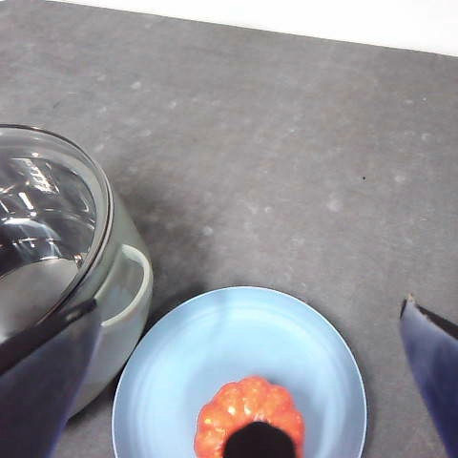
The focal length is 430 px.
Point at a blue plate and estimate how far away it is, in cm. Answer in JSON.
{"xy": [228, 334], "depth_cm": 39.7}
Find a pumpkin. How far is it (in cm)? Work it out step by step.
Pixel: (247, 401)
Edge pixels: (198, 416), (301, 416)
Apparent size = 301 - 198 = 103 px
Actual size ≈ 7.3 cm
Depth = focal length × actual size / apparent size = 430 × 7.3 / 103 = 30.5 cm
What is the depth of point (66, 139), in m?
0.37
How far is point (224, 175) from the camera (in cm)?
52.6
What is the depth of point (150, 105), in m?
0.62
